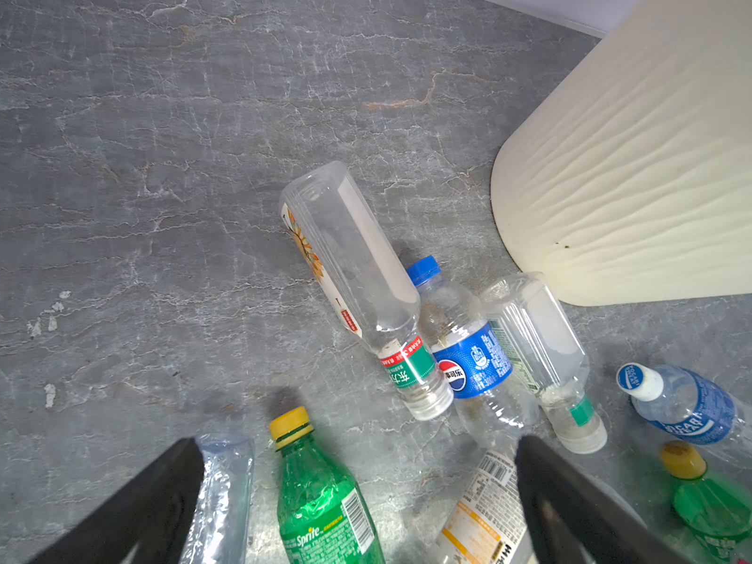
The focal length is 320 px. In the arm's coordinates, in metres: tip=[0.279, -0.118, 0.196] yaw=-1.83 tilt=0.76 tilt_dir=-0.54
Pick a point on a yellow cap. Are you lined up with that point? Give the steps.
Yellow cap: pixel (291, 426)
Where the gripper would land if lowered straight down: (291, 402)
Gap right in the picture ≈ -0.002 m
Gap up in the picture ≈ -0.013 m
Picture right, in the arm's axes = (cos(yaw), sin(yaw)) = (cos(-1.83), sin(-1.83)) = (-0.256, -0.967)
Picture up, in the arm's axes = (-sin(yaw), cos(yaw)) = (0.967, -0.256)
Move = gap right × picture right + gap up × picture up = -0.002 × (-0.256, -0.967) + (-0.013) × (0.967, -0.256) = (-0.012, 0.005) m
Target = tip + move = (0.279, -0.118) + (-0.012, 0.005) = (0.267, -0.113) m
Length of the move = √((-0.012)² + 0.005²) = 0.013 m
Lined up (within 0.02 m)? 0.013 < 0.02, so yes
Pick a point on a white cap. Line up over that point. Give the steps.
White cap: pixel (646, 383)
Where the gripper would land if lowered straight down: (291, 402)
Gap right in the picture ≈ 0.339 m
Gap up in the picture ≈ 0.010 m
Picture right, in the arm's axes = (cos(yaw), sin(yaw)) = (cos(-1.83), sin(-1.83)) = (-0.256, -0.967)
Picture up, in the arm's axes = (-sin(yaw), cos(yaw)) = (0.967, -0.256)
Move = gap right × picture right + gap up × picture up = 0.339 × (-0.256, -0.967) + 0.010 × (0.967, -0.256) = (-0.077, -0.330) m
Target = tip + move = (0.279, -0.118) + (-0.077, -0.330) = (0.202, -0.448) m
Length of the move = √((-0.077)² + (-0.330)²) = 0.339 m
Lined up before moving (within 0.02 m)? 0.339 ≥ 0.02, so no
